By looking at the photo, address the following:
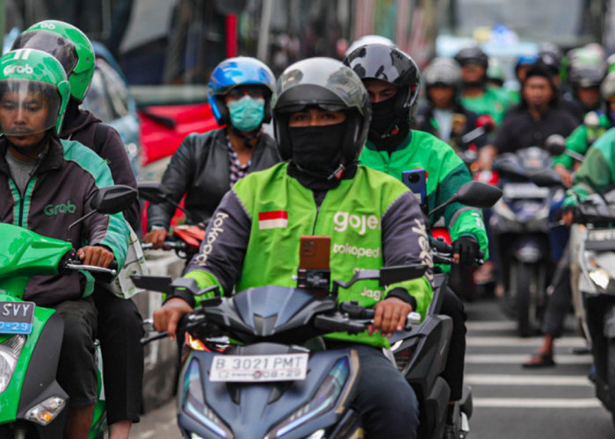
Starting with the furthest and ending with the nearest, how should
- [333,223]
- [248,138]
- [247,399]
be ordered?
[248,138] > [333,223] > [247,399]

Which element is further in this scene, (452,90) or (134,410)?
(452,90)

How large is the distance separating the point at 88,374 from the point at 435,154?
3.09 meters

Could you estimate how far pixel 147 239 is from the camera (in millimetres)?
14195

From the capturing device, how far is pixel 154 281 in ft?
27.7

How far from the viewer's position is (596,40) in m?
73.1

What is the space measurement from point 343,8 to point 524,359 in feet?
76.8

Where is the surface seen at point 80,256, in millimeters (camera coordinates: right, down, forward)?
(-811, 133, 10133)

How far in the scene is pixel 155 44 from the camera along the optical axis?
91.0ft

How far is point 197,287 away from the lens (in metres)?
8.66

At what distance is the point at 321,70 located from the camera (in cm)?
956

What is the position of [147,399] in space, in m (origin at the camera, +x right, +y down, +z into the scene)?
(-0.95, 1.07, 16.84)

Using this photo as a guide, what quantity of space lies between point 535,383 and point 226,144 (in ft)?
18.9

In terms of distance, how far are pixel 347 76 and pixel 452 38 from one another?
68.3 metres

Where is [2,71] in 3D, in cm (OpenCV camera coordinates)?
(-114, -55, 1056)

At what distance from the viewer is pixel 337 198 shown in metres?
9.62

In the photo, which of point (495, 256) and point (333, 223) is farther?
point (495, 256)

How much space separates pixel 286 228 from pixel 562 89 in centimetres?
2231

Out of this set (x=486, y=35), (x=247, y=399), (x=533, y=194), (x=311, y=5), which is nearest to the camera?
(x=247, y=399)

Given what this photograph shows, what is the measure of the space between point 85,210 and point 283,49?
24305mm

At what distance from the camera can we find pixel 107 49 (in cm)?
2702

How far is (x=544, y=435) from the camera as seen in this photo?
16.4 m

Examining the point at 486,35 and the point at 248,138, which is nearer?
the point at 248,138
